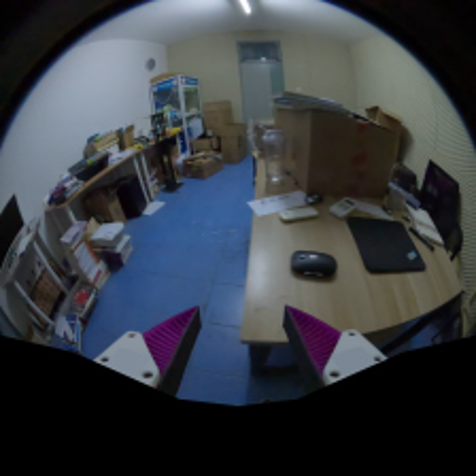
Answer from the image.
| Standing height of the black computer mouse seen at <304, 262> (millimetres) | 32 |
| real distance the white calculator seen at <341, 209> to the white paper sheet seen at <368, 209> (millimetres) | 151 |
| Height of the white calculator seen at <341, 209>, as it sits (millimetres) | 15 |
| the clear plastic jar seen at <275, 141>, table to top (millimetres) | 199 |
